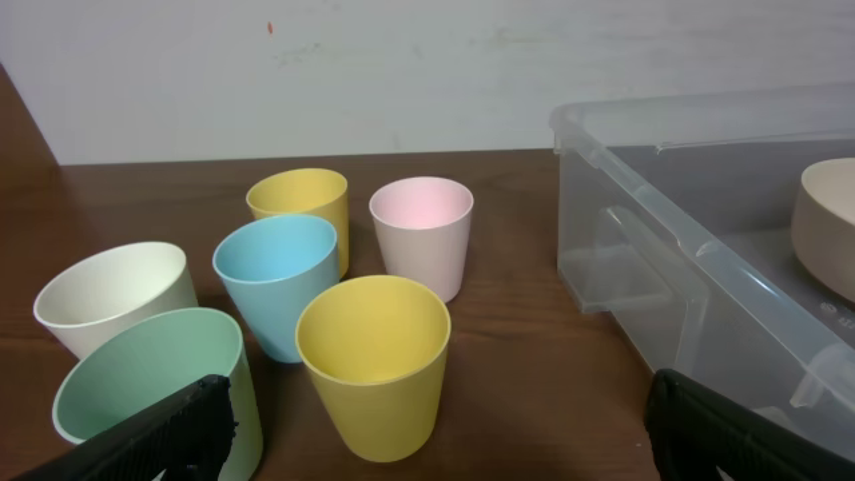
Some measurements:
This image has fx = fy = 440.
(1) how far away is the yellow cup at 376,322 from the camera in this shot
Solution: About 25.2 cm.
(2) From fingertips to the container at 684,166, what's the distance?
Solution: About 34.4 cm.
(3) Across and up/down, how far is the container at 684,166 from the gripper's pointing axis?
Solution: Right 20.8 cm and down 2.7 cm.
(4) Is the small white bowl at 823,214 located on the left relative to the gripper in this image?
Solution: No.
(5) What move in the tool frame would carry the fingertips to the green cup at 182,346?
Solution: Left 13.3 cm, down 8.1 cm and forward 11.3 cm.
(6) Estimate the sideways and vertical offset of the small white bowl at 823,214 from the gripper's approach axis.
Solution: Right 27.1 cm and down 4.1 cm.
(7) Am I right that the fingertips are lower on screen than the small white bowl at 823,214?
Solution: Yes.
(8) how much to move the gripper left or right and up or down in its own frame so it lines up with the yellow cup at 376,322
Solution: Left 3.1 cm and down 8.1 cm.
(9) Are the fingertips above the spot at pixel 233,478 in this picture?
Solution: Yes.
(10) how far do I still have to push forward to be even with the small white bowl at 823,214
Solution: About 20.3 cm.
